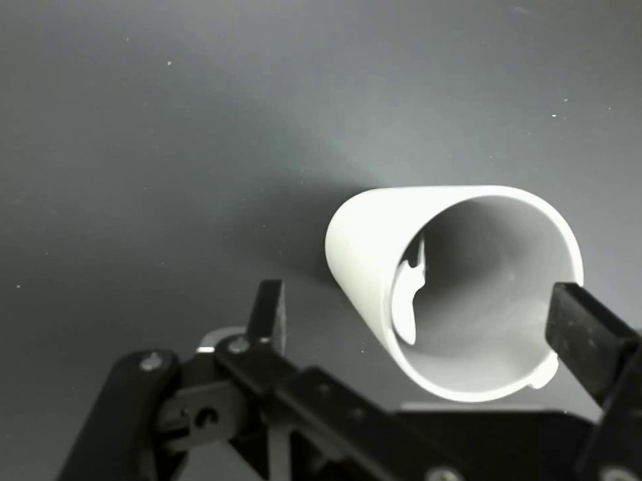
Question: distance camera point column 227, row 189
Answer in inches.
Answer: 11.2 inches

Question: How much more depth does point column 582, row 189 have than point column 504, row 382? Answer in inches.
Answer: 5.5 inches

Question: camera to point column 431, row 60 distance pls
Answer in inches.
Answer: 11.8 inches

